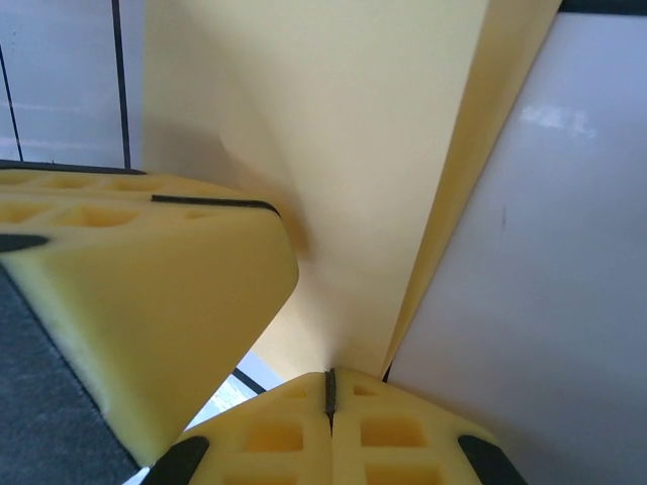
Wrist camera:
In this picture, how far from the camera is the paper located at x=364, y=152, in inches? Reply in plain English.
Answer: The paper located at x=364, y=152 lies at roughly 2.6 inches from the camera.
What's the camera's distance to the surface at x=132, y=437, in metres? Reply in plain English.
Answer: The surface at x=132, y=437 lies at roughly 0.054 metres from the camera.
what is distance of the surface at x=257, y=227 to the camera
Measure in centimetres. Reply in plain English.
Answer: Measured from the camera, the surface at x=257, y=227 is 6.5 centimetres away.
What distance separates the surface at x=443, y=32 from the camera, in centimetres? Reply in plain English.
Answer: Looking through the camera, the surface at x=443, y=32 is about 5.3 centimetres away.
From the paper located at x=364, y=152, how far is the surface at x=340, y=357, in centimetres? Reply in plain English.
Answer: The paper located at x=364, y=152 and the surface at x=340, y=357 are 4.7 centimetres apart.
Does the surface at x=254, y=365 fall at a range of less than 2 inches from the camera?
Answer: No
